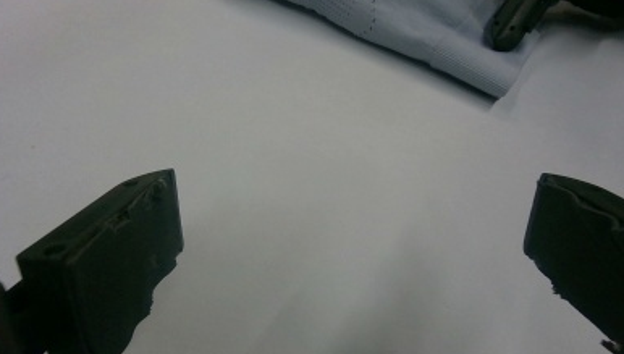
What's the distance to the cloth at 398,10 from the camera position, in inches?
9.8 in.
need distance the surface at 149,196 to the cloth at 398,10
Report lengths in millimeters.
It comes to 232 mm.
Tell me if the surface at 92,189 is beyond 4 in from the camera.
yes
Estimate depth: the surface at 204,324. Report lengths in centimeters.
13.4 cm from the camera.
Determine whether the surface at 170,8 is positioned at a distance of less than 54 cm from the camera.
yes
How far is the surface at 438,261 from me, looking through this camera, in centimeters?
Maybe 15.7 cm.
